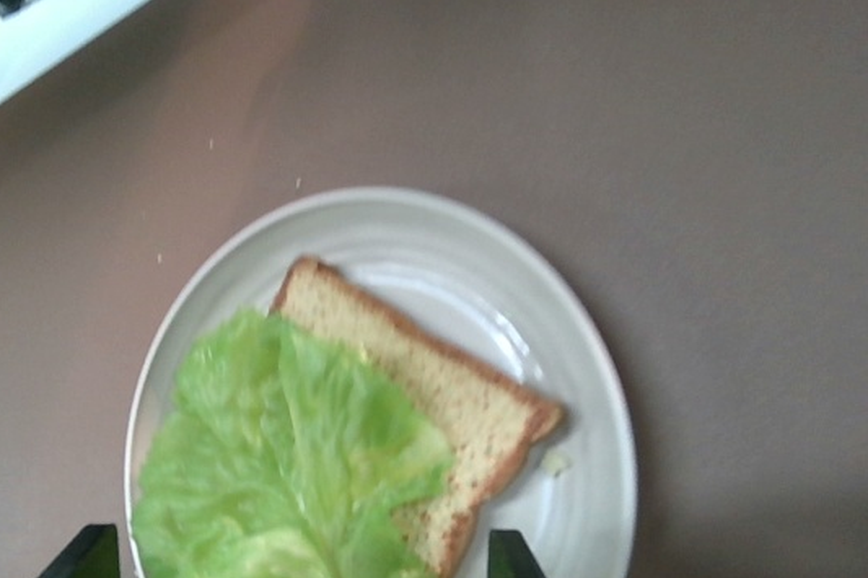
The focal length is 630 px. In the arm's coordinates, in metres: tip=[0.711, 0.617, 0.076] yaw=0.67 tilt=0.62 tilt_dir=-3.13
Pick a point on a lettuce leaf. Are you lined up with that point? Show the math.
Lettuce leaf: pixel (290, 450)
Where the gripper would land if lowered vertically: (402, 526)
Offset right in the image: about -0.036 m
Offset up in the image: about 0.026 m
Image right, in the arm's axes = (cos(yaw), sin(yaw)) = (cos(0.67), sin(0.67)) = (0.784, 0.621)
Image up, in the arm's axes = (-sin(yaw), cos(yaw)) = (-0.621, 0.784)
Move = offset right * image right + offset up * image up = -0.036 * (0.784, 0.621) + 0.026 * (-0.621, 0.784) = (-0.044, -0.002) m
New position = tip + move = (0.711, 0.617) + (-0.044, -0.002) = (0.667, 0.615) m
Length of the move = sqrt((-0.044)^2 + (-0.002)^2) = 0.044 m
Lined up (within 0.02 m)? 0.044 >= 0.02, so no
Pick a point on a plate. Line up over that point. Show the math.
Plate: pixel (429, 253)
Where the gripper would land if lowered vertically: (402, 526)
Offset right in the image: about 0.012 m
Offset up in the image: about 0.097 m
Image right, in the arm's axes = (cos(yaw), sin(yaw)) = (cos(0.67), sin(0.67)) = (0.784, 0.621)
Image up, in the arm's axes = (-sin(yaw), cos(yaw)) = (-0.621, 0.784)
Move = offset right * image right + offset up * image up = 0.012 * (0.784, 0.621) + 0.097 * (-0.621, 0.784) = (-0.051, 0.084) m
New position = tip + move = (0.711, 0.617) + (-0.051, 0.084) = (0.660, 0.701) m
Length of the move = sqrt((-0.051)^2 + 0.084^2) = 0.098 m
Already lined up (within 0.02 m)? 0.098 >= 0.02, so no
